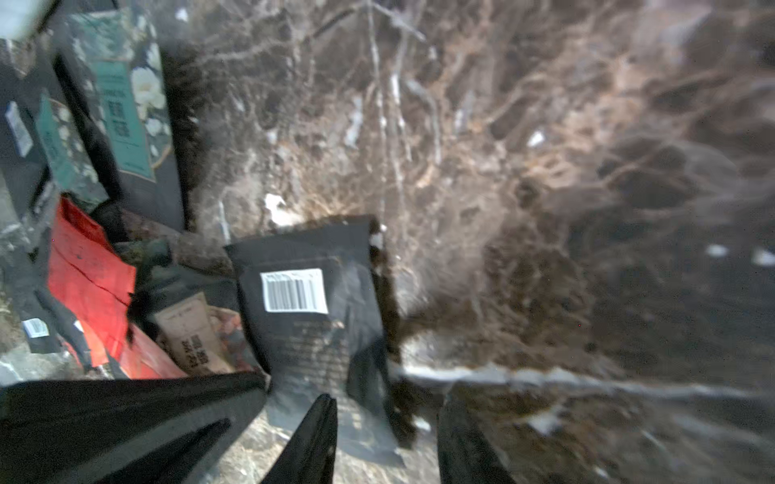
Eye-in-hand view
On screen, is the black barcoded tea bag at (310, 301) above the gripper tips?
yes
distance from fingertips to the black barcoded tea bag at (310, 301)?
4.7 cm
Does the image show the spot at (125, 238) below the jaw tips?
no
